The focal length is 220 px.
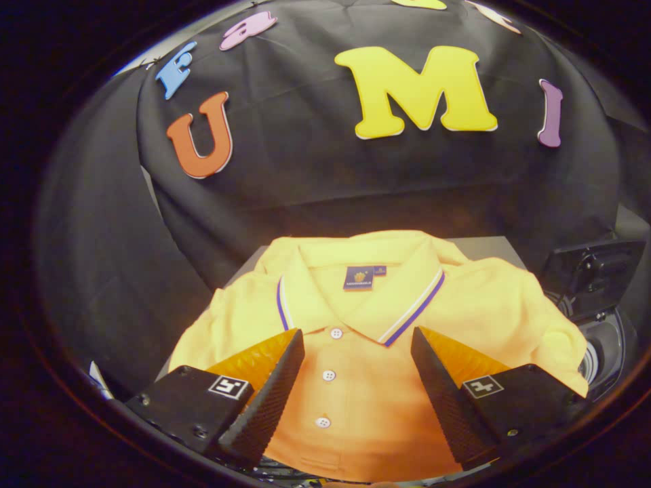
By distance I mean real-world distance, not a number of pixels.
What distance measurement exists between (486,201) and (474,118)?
0.953ft

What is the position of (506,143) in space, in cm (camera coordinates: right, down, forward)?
(47.2, -32.7, 37.3)

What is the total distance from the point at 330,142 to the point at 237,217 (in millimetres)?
416

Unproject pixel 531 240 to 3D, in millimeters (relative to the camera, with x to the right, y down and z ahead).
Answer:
(755, -18, 536)

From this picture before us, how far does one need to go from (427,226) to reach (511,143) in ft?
1.326

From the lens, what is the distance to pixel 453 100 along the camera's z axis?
1.118ft

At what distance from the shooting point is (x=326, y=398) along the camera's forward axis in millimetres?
104

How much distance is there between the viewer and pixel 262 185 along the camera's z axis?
2.009ft

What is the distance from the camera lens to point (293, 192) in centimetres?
60.9

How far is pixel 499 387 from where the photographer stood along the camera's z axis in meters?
0.043

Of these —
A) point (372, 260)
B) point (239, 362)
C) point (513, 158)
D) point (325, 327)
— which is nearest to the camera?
point (239, 362)

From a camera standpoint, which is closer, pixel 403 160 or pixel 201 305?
pixel 403 160

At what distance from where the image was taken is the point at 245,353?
0.104 meters

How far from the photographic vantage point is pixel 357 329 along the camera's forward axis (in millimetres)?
149

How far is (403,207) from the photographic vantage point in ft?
1.877

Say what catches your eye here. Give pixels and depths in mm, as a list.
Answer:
- grey tabletop (491, 247): 215 mm

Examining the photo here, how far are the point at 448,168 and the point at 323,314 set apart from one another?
0.528m

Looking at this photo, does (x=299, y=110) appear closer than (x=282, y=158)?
Yes
